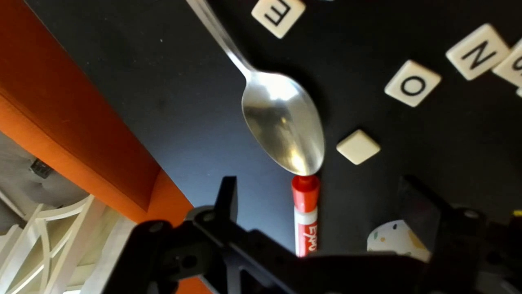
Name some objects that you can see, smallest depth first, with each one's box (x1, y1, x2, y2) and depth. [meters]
white letter tile: [446, 24, 510, 80], 0.135 m
white letter tile: [385, 60, 441, 107], 0.150 m
silver metal spoon: [187, 0, 325, 176], 0.167 m
white letter tile: [336, 129, 380, 165], 0.181 m
red and white marker: [292, 175, 320, 257], 0.196 m
white speckled object: [367, 220, 430, 262], 0.211 m
white wooden chair: [0, 195, 106, 294], 0.942 m

